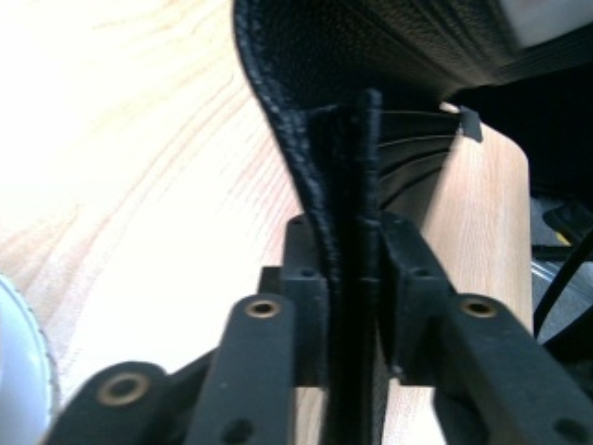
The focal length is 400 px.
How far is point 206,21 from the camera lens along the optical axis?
33.9 cm

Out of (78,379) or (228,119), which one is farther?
(228,119)

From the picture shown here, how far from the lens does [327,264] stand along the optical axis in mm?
84

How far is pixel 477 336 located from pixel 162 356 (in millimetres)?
148

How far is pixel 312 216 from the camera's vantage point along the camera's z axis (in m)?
0.09

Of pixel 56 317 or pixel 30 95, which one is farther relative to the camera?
pixel 30 95

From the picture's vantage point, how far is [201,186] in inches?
9.26

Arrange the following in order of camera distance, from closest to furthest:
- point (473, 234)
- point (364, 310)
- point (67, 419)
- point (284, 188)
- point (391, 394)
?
point (67, 419) < point (364, 310) < point (391, 394) < point (284, 188) < point (473, 234)

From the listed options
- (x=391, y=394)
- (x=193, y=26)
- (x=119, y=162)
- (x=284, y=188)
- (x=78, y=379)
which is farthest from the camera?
(x=193, y=26)

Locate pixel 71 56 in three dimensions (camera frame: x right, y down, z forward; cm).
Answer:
(-14.6, -10.7, 26.0)

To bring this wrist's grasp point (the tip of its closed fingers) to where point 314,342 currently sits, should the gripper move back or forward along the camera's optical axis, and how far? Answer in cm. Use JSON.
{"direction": "back", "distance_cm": 3.6}

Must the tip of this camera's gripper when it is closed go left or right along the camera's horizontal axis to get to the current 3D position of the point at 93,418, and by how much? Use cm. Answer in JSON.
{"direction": "left", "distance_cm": 3.9}

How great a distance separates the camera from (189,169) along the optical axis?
240mm

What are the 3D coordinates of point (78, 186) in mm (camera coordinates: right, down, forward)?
(-112, -19, 208)

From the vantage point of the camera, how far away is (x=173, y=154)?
242mm

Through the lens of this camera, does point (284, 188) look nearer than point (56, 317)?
No

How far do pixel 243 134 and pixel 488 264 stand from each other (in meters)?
0.19

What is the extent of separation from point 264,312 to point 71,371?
0.426 ft

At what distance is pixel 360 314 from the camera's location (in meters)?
0.08

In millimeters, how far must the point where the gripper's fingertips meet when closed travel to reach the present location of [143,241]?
127

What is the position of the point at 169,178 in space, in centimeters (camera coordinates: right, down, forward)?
(-7.2, -2.5, 23.1)

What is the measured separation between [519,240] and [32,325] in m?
0.31

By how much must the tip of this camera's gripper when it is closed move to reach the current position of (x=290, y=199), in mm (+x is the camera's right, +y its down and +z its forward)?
(-17, -21, 142)

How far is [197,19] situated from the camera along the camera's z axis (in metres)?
0.34

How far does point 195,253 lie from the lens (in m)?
0.21

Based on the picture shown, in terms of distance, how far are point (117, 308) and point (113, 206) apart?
0.06 meters

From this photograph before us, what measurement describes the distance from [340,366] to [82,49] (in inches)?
11.00
